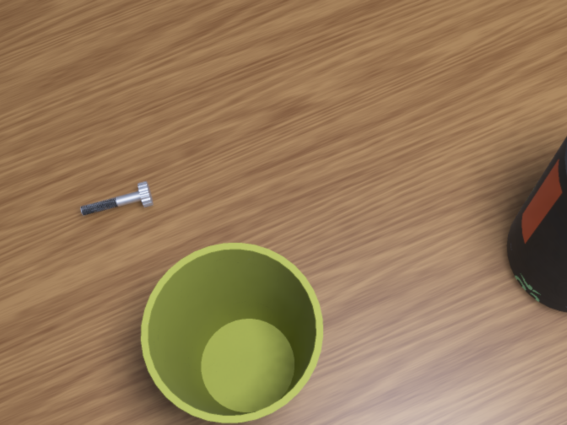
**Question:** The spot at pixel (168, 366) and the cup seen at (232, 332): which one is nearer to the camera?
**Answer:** the spot at pixel (168, 366)

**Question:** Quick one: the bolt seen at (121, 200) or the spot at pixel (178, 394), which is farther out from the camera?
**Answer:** the bolt seen at (121, 200)

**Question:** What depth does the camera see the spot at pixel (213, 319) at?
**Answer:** 0.464 metres

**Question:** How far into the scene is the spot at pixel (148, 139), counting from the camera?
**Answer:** 0.523 metres

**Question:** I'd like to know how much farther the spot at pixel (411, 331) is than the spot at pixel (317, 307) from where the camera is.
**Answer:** 0.089 metres

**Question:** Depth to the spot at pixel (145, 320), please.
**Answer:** 0.391 metres

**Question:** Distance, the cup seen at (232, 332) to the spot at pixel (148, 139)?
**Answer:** 0.127 metres

